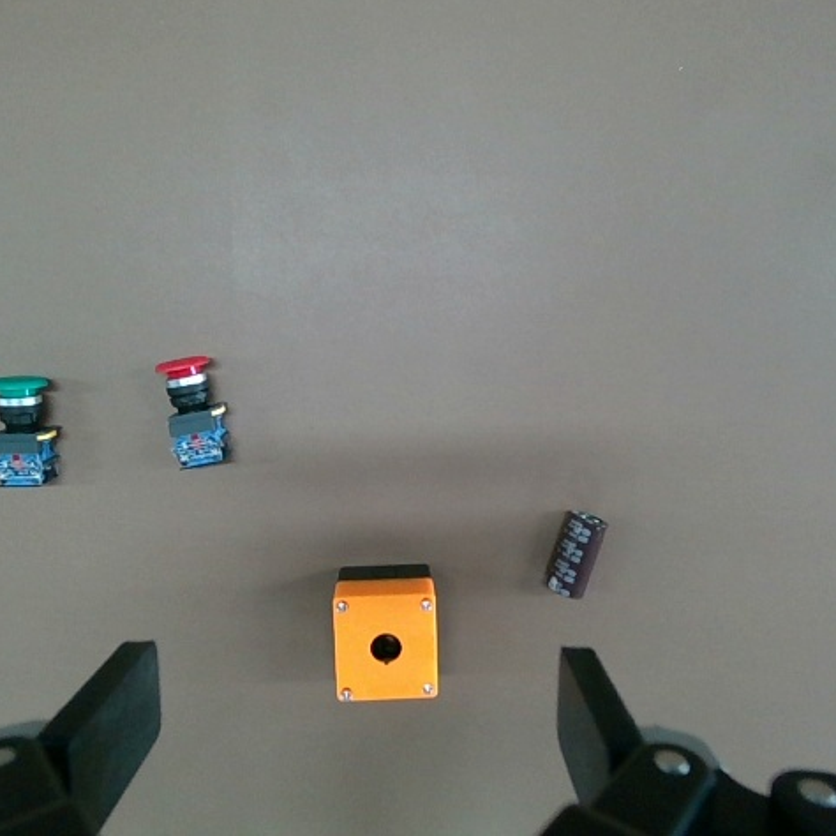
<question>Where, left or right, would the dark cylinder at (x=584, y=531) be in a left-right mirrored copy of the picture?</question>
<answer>left</answer>
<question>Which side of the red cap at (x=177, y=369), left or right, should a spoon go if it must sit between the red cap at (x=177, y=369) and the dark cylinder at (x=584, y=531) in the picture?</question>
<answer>right</answer>
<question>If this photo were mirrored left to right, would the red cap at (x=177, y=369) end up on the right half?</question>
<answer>yes</answer>
